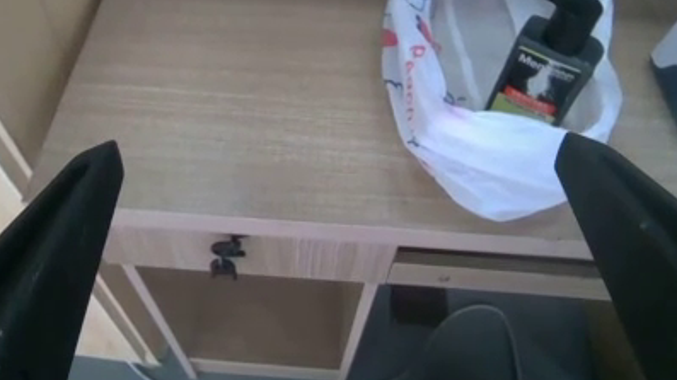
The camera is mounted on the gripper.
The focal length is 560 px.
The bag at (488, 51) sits 57.5 centimetres from the camera.
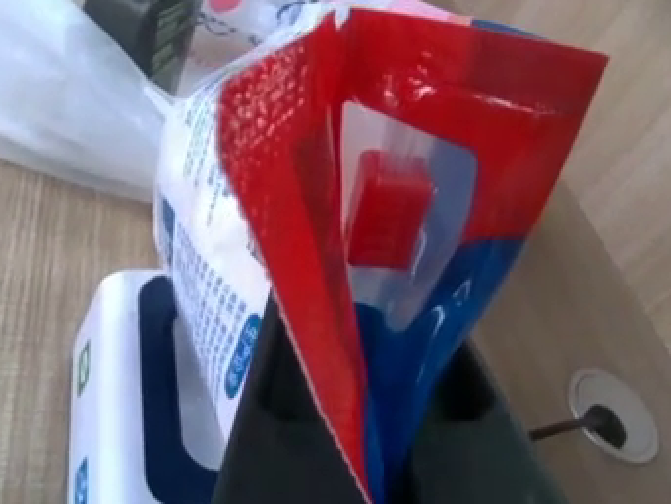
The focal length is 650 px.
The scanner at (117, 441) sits 18.1 centimetres from the camera.
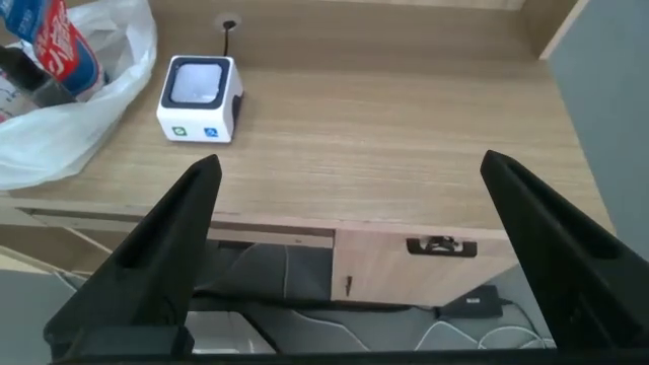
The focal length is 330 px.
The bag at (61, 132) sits 42.4 centimetres from the camera.
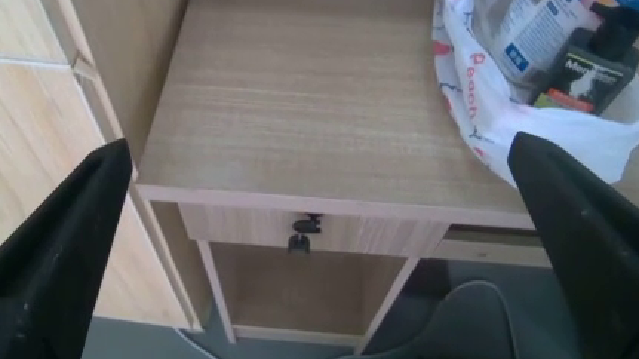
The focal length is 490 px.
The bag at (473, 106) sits 46.5 centimetres from the camera.
